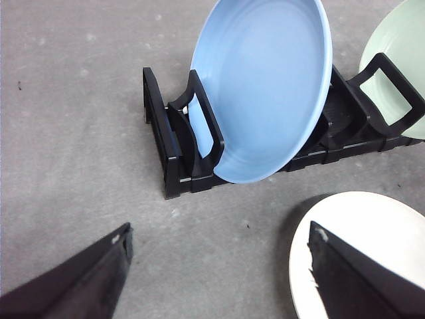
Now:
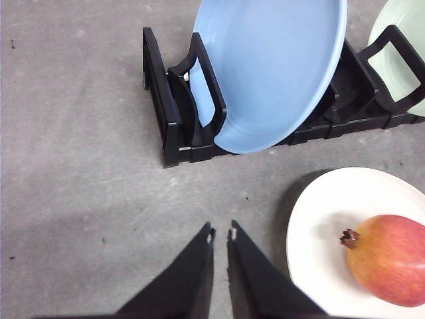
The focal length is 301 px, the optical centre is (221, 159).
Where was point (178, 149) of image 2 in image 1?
[179, 180]
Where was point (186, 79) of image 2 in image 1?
[185, 112]
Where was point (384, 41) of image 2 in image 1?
[374, 68]
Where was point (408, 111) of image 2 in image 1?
[402, 134]
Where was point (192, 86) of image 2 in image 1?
[191, 119]
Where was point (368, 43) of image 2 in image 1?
[359, 70]
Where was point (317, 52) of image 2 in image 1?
[307, 87]
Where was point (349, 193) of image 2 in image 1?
[349, 217]
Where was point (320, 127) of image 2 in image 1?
[317, 153]
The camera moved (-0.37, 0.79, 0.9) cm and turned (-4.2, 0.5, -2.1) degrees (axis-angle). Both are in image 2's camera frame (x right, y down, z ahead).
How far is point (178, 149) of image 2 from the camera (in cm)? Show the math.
In image 1: (179, 180)
Lens distortion: small
With the camera's turn undone = (179, 180) rotated by (4.2, -0.5, 2.1) degrees = (176, 156)
Shift in y = 156 - 149 = 7 px, too small to triangulate
Estimated depth: about 31.5 cm
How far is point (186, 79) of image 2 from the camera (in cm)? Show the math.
In image 1: (185, 112)
Lens distortion: small
With the camera's turn undone = (185, 112) rotated by (4.2, -0.5, 2.1) degrees = (184, 88)
Shift in y = 88 - 79 = 9 px, too small to triangulate
Estimated depth: about 35.4 cm
